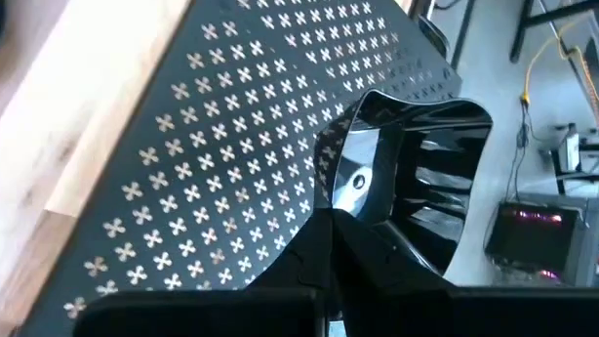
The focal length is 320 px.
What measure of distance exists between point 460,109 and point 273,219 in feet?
0.346

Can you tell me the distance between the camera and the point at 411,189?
14.9 cm

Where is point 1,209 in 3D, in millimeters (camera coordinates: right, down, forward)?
(-196, 27, 208)

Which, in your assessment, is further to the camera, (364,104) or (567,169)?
(567,169)

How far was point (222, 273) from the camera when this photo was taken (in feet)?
0.511

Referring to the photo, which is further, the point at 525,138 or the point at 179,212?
the point at 525,138

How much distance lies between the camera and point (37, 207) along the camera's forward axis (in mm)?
219

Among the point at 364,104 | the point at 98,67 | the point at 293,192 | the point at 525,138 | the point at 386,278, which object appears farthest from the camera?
the point at 525,138

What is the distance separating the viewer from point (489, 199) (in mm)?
2362

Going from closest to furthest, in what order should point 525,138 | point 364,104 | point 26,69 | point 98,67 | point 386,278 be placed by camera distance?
point 386,278
point 364,104
point 26,69
point 98,67
point 525,138

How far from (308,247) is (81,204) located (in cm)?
22.7

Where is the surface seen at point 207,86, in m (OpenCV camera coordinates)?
(-0.043, -0.038, 0.147)

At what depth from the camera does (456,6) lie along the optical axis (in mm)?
2001

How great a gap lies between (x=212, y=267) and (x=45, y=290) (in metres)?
0.063

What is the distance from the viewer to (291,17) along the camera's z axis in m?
0.175

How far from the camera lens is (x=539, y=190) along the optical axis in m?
2.802

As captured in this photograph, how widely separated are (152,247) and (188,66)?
0.265 ft

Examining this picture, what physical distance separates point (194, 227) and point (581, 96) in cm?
459.4

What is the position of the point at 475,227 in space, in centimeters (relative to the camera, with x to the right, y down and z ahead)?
(127.4, 42.4, 226.1)

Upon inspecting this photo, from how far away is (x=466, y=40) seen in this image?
2087mm

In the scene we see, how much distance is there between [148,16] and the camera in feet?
0.835

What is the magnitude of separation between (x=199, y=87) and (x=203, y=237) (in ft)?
0.229
